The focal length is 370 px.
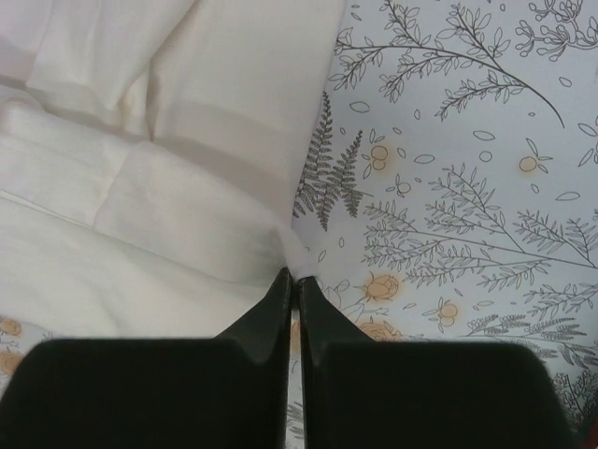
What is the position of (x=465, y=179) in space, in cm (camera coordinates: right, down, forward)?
(9.1, -2.7, 20.0)

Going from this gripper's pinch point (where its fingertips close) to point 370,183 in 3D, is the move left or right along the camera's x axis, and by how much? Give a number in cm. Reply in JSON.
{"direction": "right", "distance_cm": 4.2}

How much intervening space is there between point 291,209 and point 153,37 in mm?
112

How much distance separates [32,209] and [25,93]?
0.06 meters

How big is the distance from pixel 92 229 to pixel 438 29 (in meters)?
0.21

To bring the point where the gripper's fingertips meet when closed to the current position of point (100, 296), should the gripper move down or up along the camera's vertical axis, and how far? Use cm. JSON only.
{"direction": "down", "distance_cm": 2.3}

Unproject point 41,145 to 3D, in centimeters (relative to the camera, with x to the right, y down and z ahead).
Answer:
(-13.1, -4.2, 18.5)

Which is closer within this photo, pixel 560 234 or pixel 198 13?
pixel 198 13

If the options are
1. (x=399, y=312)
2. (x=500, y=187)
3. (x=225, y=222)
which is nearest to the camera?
(x=225, y=222)

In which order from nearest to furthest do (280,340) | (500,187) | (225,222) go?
(280,340)
(225,222)
(500,187)

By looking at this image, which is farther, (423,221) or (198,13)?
(423,221)

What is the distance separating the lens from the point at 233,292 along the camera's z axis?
0.687 feet

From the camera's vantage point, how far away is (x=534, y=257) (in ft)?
0.69

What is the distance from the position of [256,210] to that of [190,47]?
0.304ft

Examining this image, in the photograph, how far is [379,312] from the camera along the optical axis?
236 millimetres

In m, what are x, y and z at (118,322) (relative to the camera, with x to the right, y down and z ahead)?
(-0.116, 0.060, 0.233)

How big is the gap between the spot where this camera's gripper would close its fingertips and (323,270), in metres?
0.08

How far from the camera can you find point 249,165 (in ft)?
0.67

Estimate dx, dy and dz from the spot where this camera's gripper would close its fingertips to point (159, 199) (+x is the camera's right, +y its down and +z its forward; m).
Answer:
(-0.068, -0.034, 0.033)

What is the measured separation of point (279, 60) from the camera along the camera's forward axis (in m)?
0.19

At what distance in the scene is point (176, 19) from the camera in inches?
6.94

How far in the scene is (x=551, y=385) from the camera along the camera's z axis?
0.105 feet

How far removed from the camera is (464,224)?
0.21 m

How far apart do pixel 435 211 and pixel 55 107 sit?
21.6 centimetres

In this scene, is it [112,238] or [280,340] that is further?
[112,238]

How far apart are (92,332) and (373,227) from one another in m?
0.19

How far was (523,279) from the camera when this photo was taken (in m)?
0.22
